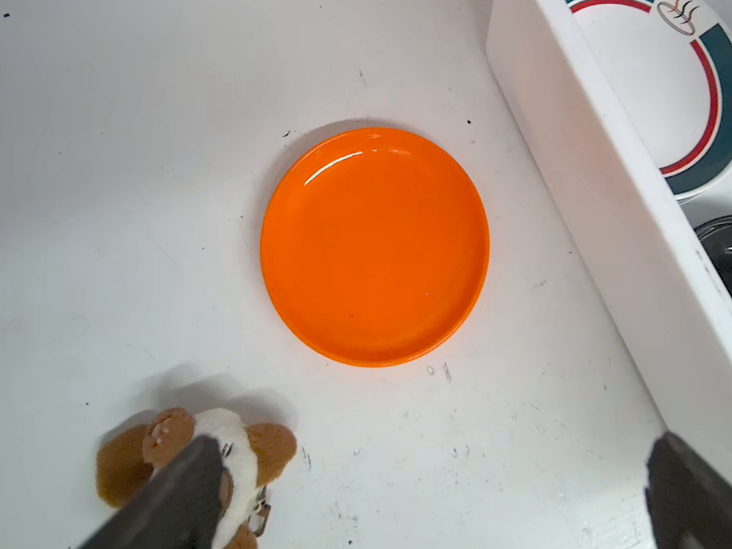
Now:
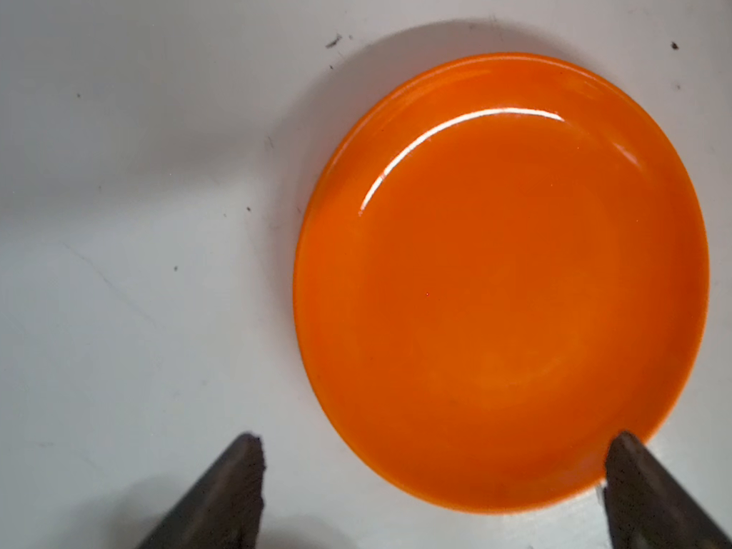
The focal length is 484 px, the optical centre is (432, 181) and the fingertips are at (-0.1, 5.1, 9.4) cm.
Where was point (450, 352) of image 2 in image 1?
[348, 282]
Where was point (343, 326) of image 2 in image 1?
[286, 266]
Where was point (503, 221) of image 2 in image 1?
[372, 209]
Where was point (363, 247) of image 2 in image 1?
[297, 224]
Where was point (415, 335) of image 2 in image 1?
[328, 273]
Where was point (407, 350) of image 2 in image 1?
[323, 281]
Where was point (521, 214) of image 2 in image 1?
[382, 205]
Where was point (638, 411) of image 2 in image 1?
[454, 311]
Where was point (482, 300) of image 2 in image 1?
[364, 252]
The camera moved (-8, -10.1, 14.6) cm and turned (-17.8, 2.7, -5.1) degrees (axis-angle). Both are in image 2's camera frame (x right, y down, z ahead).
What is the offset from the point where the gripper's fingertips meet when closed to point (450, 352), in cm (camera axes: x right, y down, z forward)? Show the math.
Match in image 1: (348, 282)
Lens distortion: small
Corrected for the turn = (348, 282) rotated by (17.8, -2.7, 5.1) degrees = (324, 122)
Disparity in y = 122 − 352 = -230 px
Pixels from centre = 122 − 181 = -59 px
Depth = (focal length × move down − pixels from centre × move ahead) / disparity = (484 × (-10.1) − (-59) × 14.6) / (-230) = (-4888.4 − (-861.4)) / (-230) = -4027 / (-230) = 17.5 cm
Right of the camera ≈ 0.7 cm
Down from the camera ≈ 5.8 cm
Offset = (right, down, depth) − fingertips = (0.7, 5.8, 17.5) − (-0.1, 5.1, 9.4) = (0.8, 0.7, 8.1) cm
If I closed now, would that point be between the fingertips? no
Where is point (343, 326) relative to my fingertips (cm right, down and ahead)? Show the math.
Match in image 1: (286, 266)
Lens distortion: small
Corrected for the turn = (286, 266) rotated by (17.8, -2.7, 5.1) degrees = (261, 100)
Disparity in y = 100 − 326 = -226 px
Pixels from centre = 100 − 181 = -81 px
Depth = (focal length × move down − pixels from centre × move ahead) / disparity = (484 × (-10.1) − (-81) × 14.6) / (-226) = (-4888.4 − (-1182.6)) / (-226) = -3705.8 / (-226) = 16.4 cm
Right of the camera ≈ -3.0 cm
Down from the camera ≈ 4.6 cm
Offset = (right, down, depth) − fingertips = (-3.0, 4.6, 16.4) − (-0.1, 5.1, 9.4) = (-2.9, -0.5, 7.0) cm
If I closed now, would that point be between the fingertips? no
